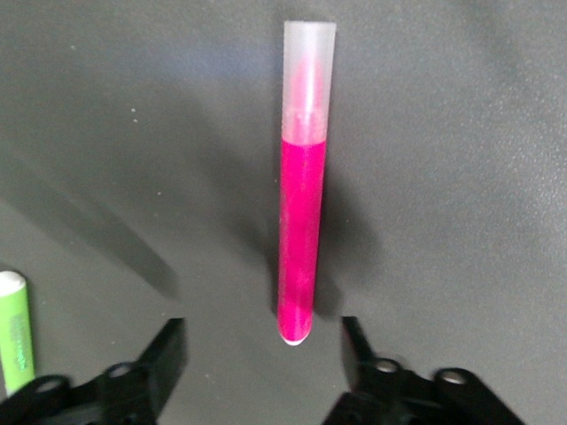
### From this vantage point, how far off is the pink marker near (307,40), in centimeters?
10 centimeters

